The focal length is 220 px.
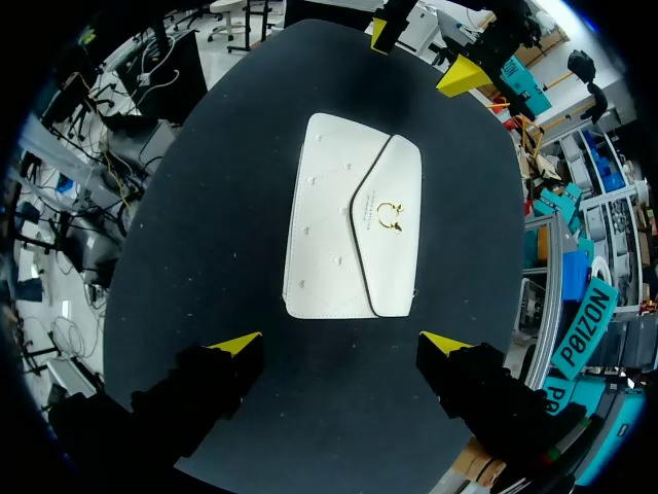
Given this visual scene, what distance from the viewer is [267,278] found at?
0.735 feet

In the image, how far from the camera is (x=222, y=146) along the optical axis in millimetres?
222

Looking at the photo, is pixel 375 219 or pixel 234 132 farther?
pixel 234 132

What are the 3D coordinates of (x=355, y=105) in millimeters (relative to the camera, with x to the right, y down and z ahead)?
(26, -235, 282)

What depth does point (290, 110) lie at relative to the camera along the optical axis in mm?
252

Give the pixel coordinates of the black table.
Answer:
[225,207]

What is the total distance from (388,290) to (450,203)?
8.15 inches

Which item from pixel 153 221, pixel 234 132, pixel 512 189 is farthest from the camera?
pixel 512 189

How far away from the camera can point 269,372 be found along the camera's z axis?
0.693 ft

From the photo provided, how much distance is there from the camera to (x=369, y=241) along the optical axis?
198 millimetres

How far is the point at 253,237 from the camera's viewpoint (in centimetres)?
22.4

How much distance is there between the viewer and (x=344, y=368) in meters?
0.235

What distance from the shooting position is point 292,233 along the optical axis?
0.182 meters

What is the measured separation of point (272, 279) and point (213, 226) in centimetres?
9.1

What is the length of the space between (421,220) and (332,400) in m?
0.267

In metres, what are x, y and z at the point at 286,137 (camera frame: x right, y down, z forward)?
(-0.068, -0.153, 0.247)

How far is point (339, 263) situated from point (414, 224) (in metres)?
0.092

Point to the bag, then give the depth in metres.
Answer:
(350,215), 0.197 metres
